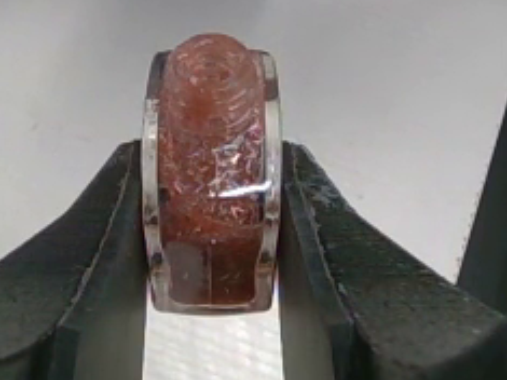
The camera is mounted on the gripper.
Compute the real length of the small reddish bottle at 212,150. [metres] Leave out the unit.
0.046

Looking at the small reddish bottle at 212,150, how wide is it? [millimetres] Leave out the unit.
21

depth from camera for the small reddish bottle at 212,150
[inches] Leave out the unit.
5.0

